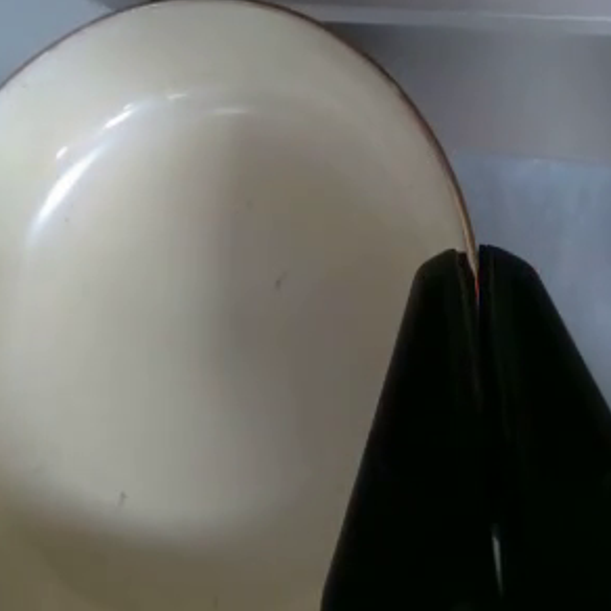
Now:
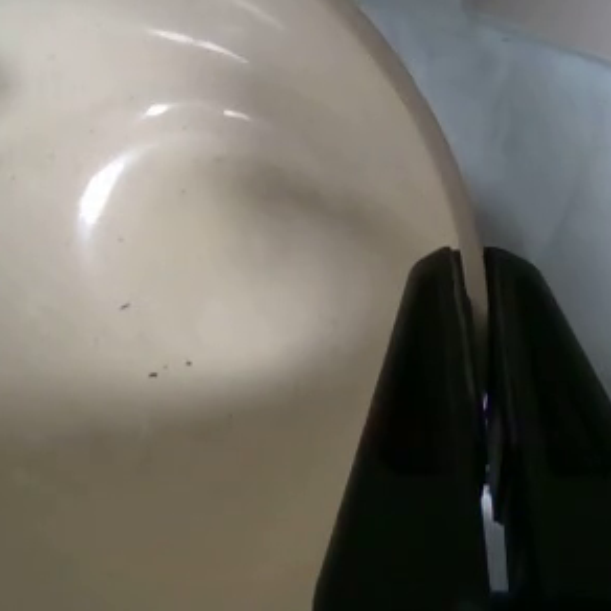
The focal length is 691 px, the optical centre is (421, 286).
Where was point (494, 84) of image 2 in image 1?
hidden
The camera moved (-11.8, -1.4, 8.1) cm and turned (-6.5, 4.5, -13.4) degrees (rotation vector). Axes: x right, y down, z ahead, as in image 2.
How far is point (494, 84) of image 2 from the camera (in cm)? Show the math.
Match in image 1: hidden, so can't triangulate
Depth: about 65.9 cm
